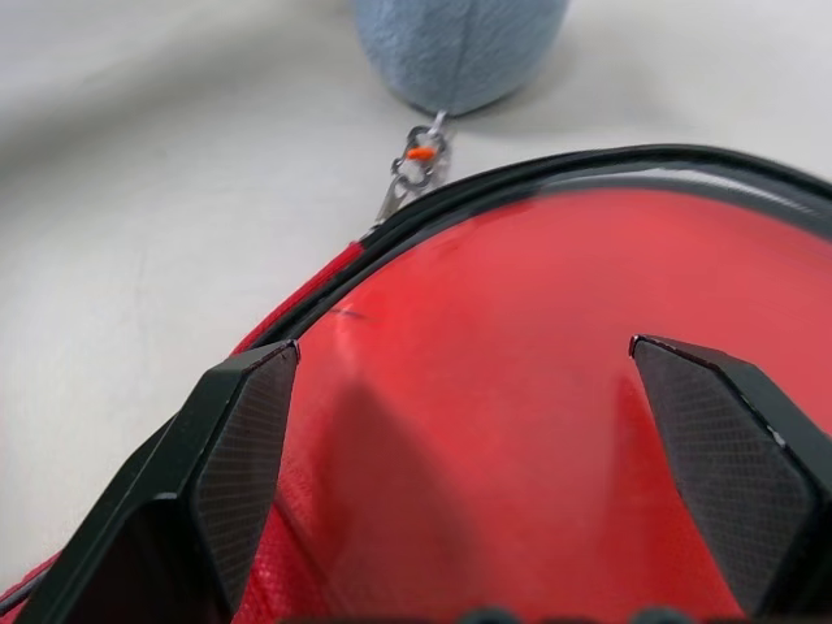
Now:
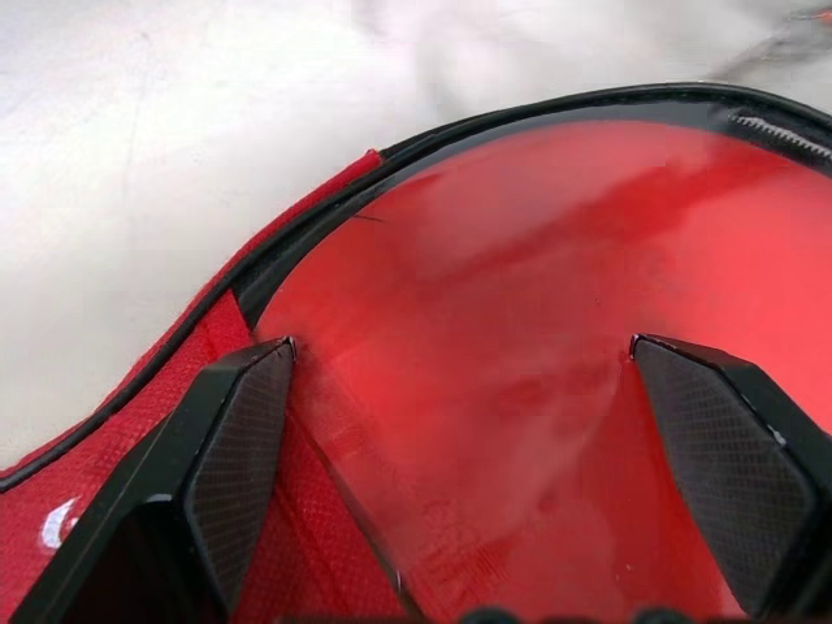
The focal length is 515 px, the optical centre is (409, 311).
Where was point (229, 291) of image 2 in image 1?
hidden
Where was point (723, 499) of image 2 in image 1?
on the gripper
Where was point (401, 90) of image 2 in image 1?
hidden
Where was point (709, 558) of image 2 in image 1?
on the gripper
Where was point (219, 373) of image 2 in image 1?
on the gripper
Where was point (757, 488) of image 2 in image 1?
on the gripper
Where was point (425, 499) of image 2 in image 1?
out of view
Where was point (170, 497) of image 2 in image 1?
on the gripper
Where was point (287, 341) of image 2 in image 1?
on the gripper
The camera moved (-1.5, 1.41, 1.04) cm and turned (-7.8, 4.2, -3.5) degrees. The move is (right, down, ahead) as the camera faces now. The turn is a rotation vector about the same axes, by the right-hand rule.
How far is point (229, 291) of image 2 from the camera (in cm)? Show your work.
In image 1: hidden, so can't triangulate
Depth ≈ 11.0 cm
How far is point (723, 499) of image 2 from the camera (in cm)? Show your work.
In image 1: it moves with the camera, so can't triangulate
Depth ≈ 7.4 cm
